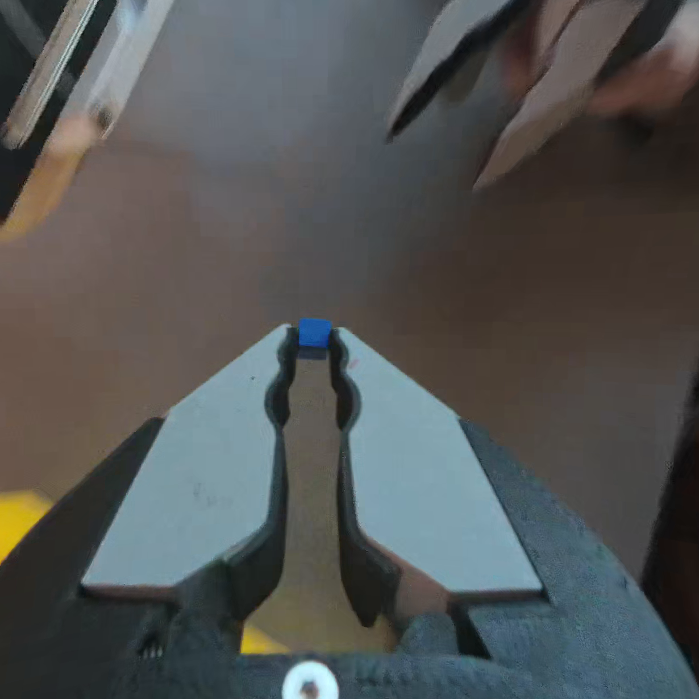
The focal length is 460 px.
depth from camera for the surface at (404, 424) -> 95 mm
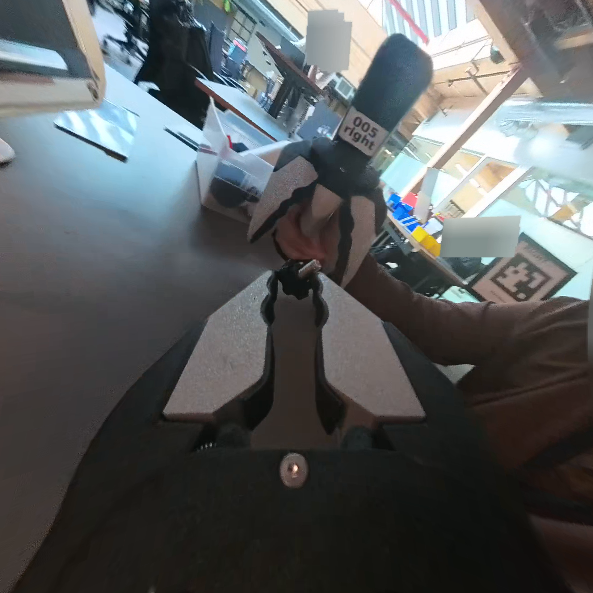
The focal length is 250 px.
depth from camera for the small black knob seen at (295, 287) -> 140 mm
